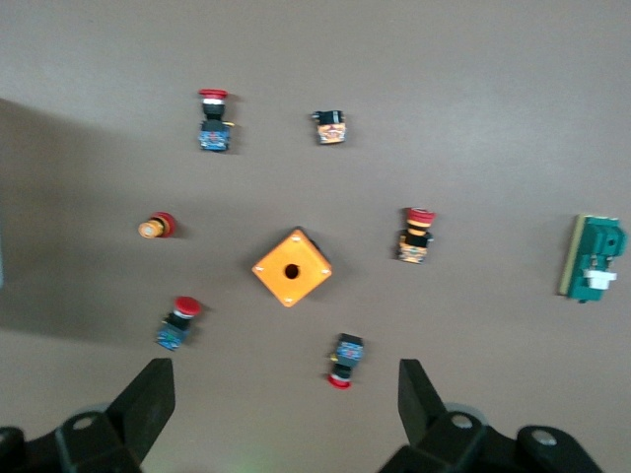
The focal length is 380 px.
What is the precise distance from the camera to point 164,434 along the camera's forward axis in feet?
2.092

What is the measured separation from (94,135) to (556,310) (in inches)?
28.55

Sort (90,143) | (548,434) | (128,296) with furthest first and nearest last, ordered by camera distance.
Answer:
(128,296), (90,143), (548,434)

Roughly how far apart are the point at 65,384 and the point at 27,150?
37.4cm

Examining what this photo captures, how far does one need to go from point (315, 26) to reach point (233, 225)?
291 millimetres

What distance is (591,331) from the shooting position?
1.916 feet

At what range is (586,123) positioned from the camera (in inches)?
20.35

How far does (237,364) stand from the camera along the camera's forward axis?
1.989ft

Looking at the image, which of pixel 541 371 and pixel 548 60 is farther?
pixel 541 371

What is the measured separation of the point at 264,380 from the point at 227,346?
83 mm

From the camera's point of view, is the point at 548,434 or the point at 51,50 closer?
the point at 548,434

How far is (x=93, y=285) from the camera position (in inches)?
22.89

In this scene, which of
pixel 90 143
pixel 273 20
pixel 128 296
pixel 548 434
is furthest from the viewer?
pixel 128 296

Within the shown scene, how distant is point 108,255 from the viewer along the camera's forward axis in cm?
57.0

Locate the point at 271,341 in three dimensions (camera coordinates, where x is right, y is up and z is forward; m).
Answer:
(-0.073, -0.157, 0.597)

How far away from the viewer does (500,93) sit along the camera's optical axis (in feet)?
1.675

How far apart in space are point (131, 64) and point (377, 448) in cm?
69.5

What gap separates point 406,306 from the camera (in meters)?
0.580

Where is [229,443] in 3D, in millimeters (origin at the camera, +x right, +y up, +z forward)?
(-150, -343, 639)

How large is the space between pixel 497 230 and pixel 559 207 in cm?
9.2

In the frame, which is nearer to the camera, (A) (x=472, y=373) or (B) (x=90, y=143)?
(B) (x=90, y=143)

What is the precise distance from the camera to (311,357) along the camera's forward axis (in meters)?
0.601

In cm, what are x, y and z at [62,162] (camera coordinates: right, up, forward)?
(-36.5, 11.2, 54.1)
